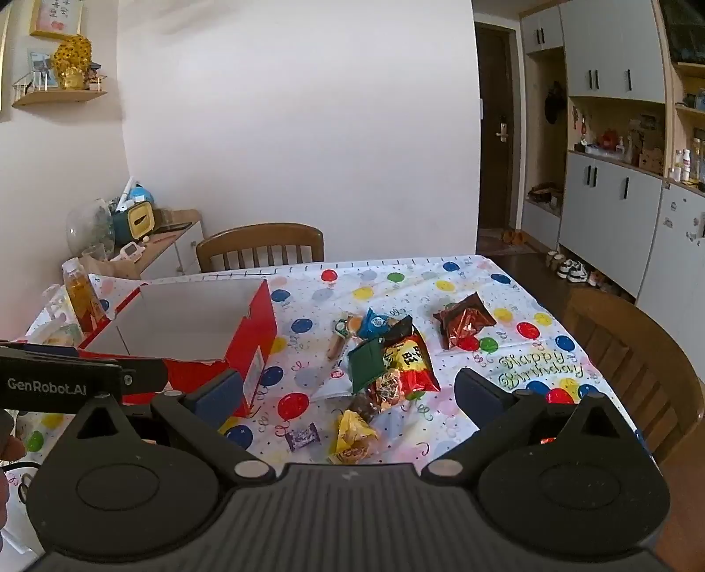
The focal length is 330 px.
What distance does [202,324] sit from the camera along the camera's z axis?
1.876ft

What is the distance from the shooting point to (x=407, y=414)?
0.393 meters

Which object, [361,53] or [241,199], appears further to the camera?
[241,199]

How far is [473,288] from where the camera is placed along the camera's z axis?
0.658 m

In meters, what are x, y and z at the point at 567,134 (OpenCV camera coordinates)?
(1.689, -1.232, 1.918)

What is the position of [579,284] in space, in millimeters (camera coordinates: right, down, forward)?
(1731, -74, 2043)

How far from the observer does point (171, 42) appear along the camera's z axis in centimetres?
94.8

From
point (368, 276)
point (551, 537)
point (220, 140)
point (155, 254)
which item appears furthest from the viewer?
point (220, 140)

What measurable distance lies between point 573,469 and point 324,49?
1433 mm

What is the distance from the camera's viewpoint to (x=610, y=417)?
6.1 centimetres

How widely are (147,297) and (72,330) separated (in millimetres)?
187

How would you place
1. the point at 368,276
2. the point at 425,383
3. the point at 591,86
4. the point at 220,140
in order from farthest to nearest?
1. the point at 591,86
2. the point at 220,140
3. the point at 368,276
4. the point at 425,383

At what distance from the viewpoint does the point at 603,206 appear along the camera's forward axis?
1.709 metres

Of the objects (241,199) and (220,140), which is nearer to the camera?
(220,140)

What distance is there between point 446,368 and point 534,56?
318.9 cm

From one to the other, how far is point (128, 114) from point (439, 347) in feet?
5.090

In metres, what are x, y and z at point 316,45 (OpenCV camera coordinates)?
(-0.131, -0.991, 1.040)

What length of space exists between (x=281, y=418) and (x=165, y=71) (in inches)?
57.37

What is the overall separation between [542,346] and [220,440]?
1.785 feet

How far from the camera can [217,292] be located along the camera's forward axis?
54.2 cm

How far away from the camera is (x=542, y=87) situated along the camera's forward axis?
87.14 inches

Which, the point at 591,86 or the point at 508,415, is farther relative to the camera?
the point at 591,86

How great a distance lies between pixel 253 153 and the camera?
4.065 feet
